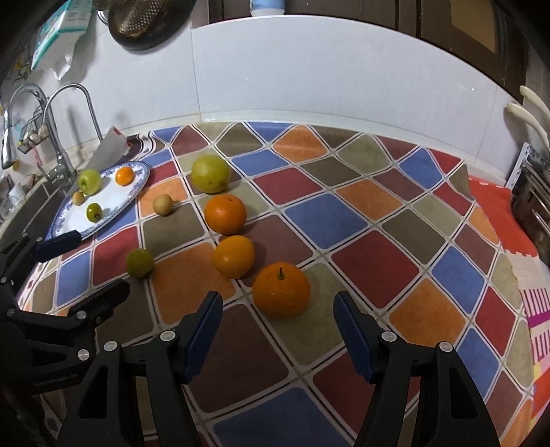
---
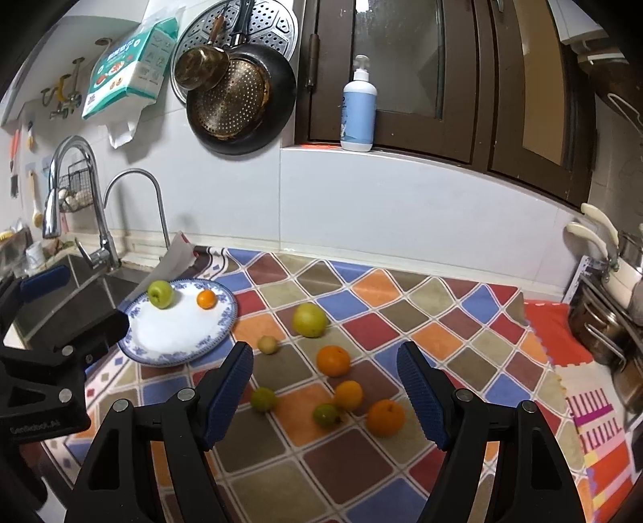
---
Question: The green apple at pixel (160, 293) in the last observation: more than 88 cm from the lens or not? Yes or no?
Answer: No

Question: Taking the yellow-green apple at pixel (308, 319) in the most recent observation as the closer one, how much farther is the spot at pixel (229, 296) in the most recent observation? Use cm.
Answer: 7.2

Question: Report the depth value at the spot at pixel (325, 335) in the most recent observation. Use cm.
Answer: 36.1

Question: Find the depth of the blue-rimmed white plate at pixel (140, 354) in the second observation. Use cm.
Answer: 27.0

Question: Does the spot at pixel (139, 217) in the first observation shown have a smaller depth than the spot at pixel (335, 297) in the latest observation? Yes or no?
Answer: Yes

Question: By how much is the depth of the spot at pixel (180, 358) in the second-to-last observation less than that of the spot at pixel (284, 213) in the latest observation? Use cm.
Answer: 40.4

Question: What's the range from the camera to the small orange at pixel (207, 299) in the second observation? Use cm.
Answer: 37.7

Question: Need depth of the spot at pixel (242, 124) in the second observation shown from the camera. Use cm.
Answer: 35.1

